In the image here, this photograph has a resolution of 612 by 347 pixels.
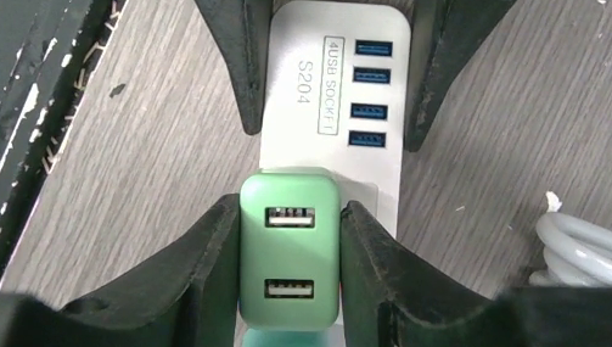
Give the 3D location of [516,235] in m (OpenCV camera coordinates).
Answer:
(0.085, 0.025, 0.215)

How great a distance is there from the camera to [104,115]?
21.2 centimetres

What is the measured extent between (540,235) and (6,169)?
0.679 ft

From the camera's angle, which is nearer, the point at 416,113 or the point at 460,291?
the point at 460,291

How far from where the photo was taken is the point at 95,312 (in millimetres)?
72

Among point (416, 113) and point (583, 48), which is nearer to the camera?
point (416, 113)

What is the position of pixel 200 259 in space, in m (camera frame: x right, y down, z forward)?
(-0.020, 0.016, 0.099)

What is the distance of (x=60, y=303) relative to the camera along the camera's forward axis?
0.725ft

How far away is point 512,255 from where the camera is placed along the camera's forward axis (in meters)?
0.22

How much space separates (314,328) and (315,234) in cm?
2.4

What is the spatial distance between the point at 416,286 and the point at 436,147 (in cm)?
13.5

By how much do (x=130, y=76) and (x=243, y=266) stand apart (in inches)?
4.50

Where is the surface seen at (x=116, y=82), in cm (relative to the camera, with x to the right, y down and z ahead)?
(-7.7, -3.7, 21.1)

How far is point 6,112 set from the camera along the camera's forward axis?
21.2 centimetres

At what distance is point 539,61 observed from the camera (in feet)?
0.68

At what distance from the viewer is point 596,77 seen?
0.685 feet

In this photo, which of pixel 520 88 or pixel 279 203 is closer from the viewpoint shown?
pixel 279 203

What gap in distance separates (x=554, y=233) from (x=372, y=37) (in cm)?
8.9

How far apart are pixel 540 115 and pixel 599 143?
0.03 meters

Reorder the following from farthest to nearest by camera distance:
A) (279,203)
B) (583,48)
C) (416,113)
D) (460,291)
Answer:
(583,48), (416,113), (279,203), (460,291)

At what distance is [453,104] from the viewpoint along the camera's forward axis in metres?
0.21

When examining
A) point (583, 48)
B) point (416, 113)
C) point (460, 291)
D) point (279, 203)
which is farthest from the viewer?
point (583, 48)

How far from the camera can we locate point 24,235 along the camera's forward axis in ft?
0.71
